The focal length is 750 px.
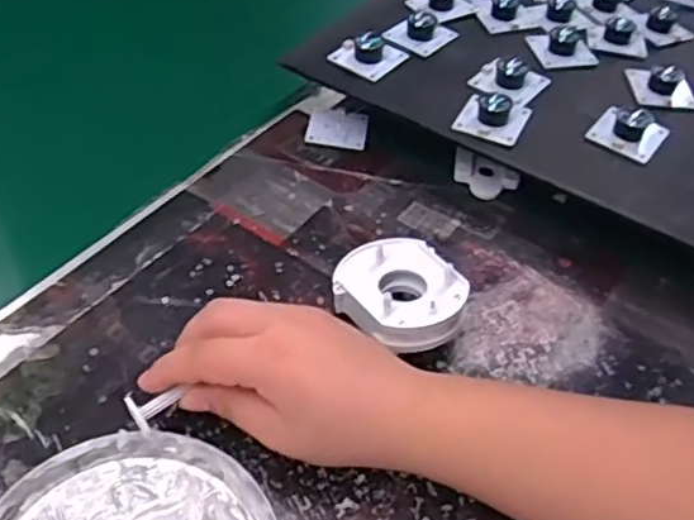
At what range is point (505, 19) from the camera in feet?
1.952

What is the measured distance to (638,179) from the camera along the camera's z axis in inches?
18.41

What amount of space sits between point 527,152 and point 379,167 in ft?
0.334

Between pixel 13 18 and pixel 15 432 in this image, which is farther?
pixel 13 18

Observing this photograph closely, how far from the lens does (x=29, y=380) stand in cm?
38.1

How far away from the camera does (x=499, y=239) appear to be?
474mm

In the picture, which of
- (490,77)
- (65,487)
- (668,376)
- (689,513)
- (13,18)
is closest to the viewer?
(689,513)

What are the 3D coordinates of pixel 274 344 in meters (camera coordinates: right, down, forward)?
(-0.032, 0.037, 0.326)

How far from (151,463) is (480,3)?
1.441ft

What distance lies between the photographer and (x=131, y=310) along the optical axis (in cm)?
41.6

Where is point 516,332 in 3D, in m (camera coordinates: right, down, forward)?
(0.096, 0.041, 0.424)

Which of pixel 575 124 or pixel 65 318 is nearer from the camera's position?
pixel 65 318

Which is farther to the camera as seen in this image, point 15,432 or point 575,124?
point 575,124

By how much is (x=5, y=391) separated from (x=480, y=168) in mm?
326

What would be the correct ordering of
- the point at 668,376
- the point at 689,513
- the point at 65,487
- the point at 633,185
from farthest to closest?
1. the point at 633,185
2. the point at 668,376
3. the point at 65,487
4. the point at 689,513

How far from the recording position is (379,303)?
38.1cm

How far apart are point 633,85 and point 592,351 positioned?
225mm

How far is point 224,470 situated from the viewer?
13.65 inches

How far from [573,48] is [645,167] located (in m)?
0.132

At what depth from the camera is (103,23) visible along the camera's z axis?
30.20 inches

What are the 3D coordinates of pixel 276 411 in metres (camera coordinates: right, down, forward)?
(-0.031, 0.066, 0.326)

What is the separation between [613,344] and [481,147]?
150 mm

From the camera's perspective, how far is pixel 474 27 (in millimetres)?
584
